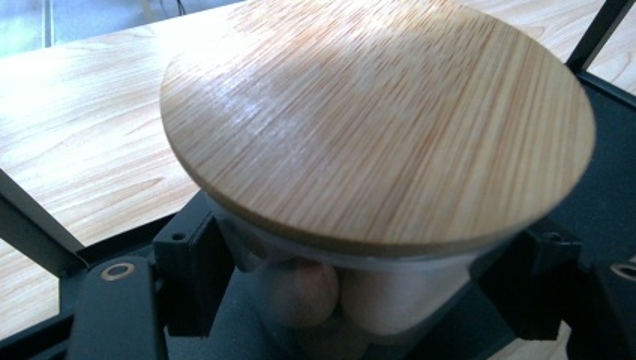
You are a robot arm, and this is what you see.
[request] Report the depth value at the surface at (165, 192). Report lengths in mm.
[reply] 176 mm.
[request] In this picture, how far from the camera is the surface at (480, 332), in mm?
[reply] 119 mm.
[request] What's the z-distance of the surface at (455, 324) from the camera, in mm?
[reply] 121 mm.
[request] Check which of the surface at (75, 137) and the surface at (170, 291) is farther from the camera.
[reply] The surface at (75, 137).
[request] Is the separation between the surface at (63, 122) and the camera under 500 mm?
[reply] Yes.
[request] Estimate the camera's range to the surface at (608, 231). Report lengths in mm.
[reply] 133 mm.
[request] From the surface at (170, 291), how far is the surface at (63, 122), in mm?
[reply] 206 mm.
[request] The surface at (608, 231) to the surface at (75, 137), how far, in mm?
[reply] 284 mm.
